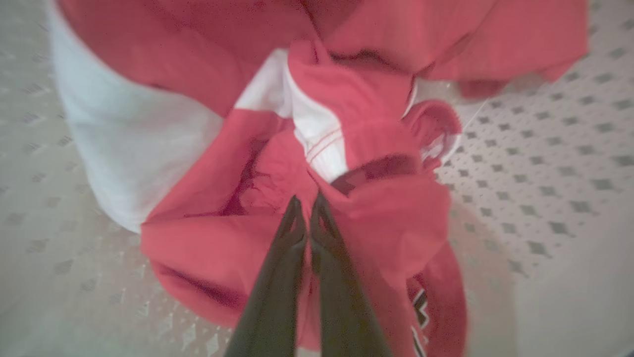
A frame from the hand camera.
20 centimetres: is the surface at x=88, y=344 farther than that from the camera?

no

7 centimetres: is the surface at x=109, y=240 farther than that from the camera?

yes

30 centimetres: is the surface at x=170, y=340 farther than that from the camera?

no

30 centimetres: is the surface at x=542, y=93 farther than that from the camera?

no

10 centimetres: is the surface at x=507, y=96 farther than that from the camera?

yes

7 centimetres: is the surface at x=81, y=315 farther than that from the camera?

yes

